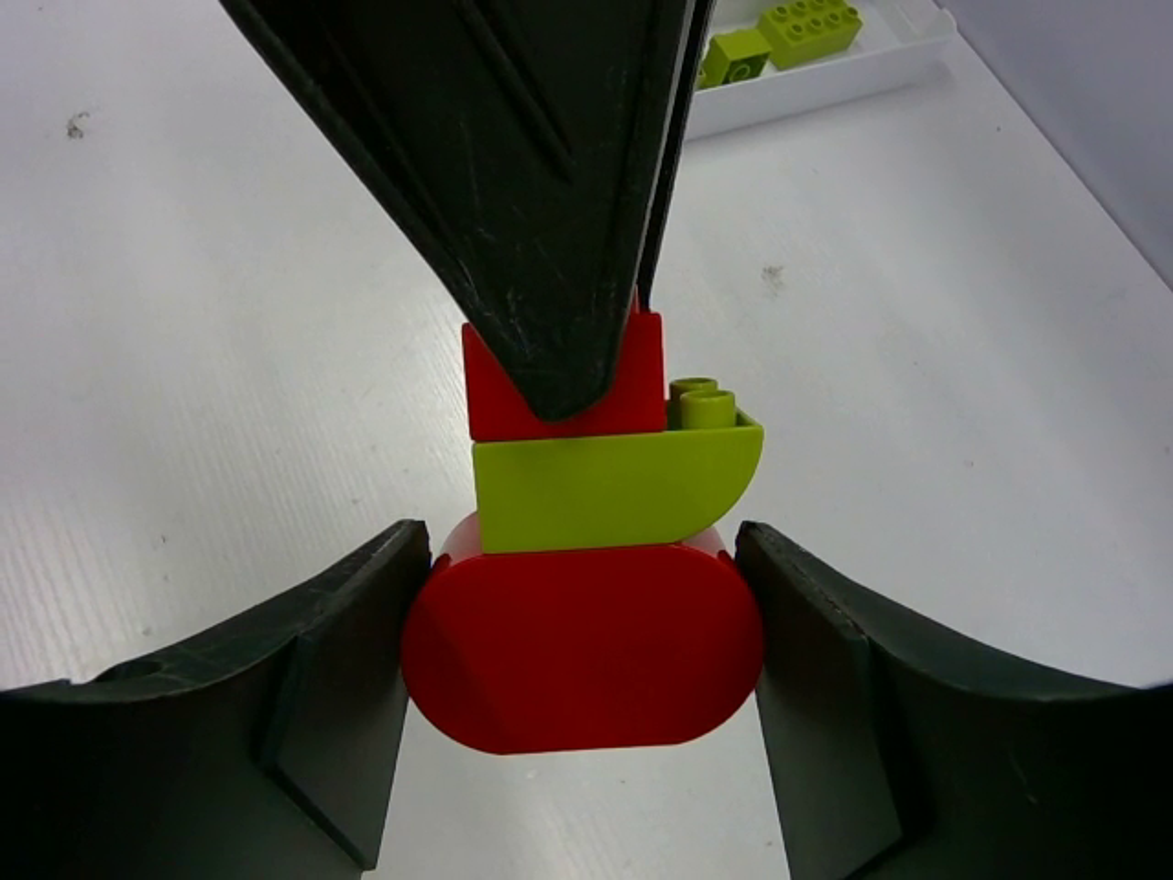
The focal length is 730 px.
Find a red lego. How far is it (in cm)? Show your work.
Position in the image: (620, 646)
Endpoints: (404, 629), (761, 651)
Size in the image = sqrt((761 - 404)^2 + (651 - 629)^2) = 358 px
True size: about 6.1 cm
Distance from the camera = focal length * true size / size in the image = 730 * 6.1 / 358 = 12.4 cm
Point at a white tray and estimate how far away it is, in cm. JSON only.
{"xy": [752, 101], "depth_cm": 41.0}
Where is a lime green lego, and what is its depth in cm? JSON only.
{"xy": [803, 32], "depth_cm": 43.5}
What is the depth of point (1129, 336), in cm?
42.4
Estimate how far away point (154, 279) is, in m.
0.321
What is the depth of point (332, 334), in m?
0.327
